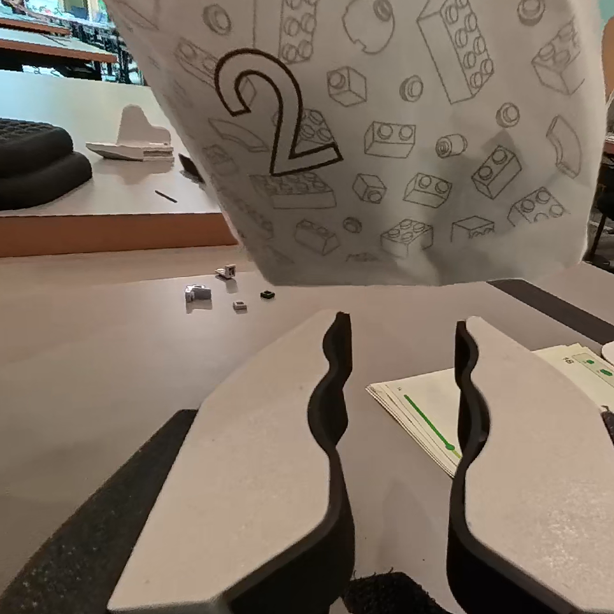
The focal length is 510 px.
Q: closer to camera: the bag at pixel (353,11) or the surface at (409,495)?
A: the bag at pixel (353,11)
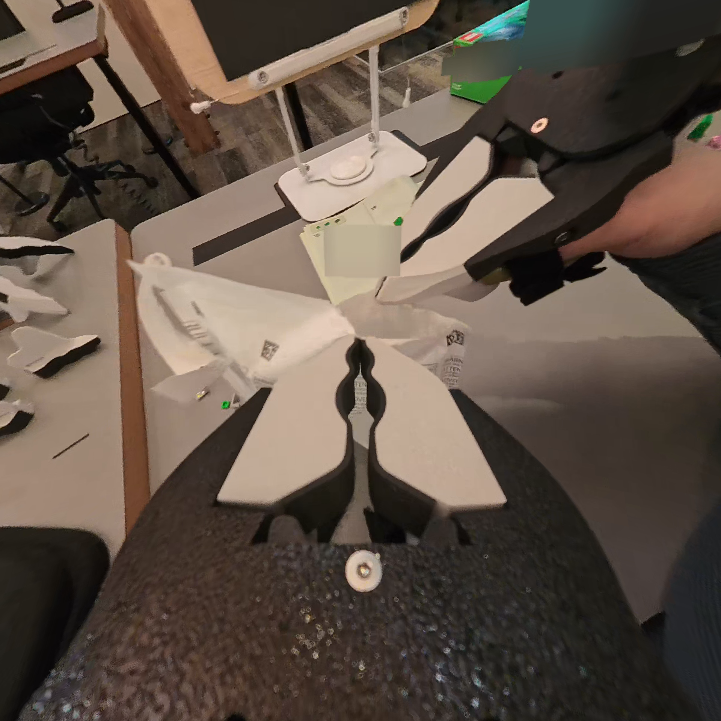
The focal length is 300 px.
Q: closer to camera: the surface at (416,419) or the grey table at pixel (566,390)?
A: the surface at (416,419)
